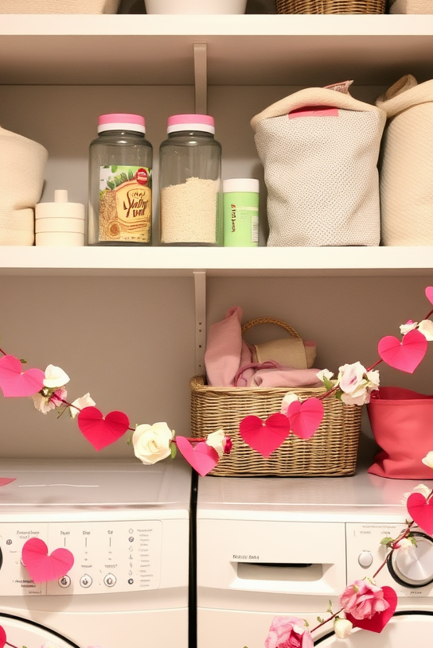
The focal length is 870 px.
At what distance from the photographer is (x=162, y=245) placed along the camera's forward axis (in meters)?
1.77

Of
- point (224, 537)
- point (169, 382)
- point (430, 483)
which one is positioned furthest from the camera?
point (169, 382)

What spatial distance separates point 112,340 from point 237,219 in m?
0.48

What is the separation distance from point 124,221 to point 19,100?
562mm

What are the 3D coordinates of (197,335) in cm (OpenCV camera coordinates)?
(-4, 3, 197)

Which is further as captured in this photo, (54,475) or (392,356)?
(54,475)

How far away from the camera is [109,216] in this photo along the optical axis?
163 cm

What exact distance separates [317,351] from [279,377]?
27 cm

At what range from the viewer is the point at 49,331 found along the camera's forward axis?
1.99 metres

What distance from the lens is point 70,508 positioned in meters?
1.45

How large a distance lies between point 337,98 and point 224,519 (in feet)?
2.63

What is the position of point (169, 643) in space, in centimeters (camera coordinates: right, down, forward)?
(-8, 53, 139)

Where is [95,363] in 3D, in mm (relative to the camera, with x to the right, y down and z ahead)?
(-278, 92, 1993)

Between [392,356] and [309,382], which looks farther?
[309,382]

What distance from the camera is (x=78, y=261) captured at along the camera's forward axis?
1.60 meters

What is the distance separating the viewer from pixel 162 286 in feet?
6.56

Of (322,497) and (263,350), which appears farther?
(263,350)

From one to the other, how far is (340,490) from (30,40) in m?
1.02

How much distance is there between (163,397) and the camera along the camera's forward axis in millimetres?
1990

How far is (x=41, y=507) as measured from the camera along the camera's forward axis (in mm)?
1457

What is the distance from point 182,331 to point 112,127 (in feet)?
1.71

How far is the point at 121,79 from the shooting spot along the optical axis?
77.3 inches

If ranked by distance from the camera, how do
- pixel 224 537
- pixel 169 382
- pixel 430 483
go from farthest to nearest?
1. pixel 169 382
2. pixel 430 483
3. pixel 224 537
